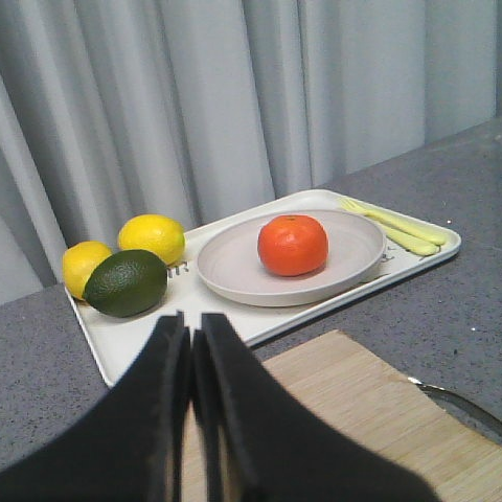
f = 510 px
Would a person carrying the wooden cutting board located at (333, 375) over to the tray located at (117, 340) have to move it toward the right or the left side of the photo? left
From this view, does the dark green lime appear narrower than 5.1cm? nope
Which vertical direction in the frame gets the wooden cutting board located at (333, 375) over to the dark green lime? up
Seen in the photo, is the dark green lime positioned left or right of the wooden cutting board located at (333, 375)? left
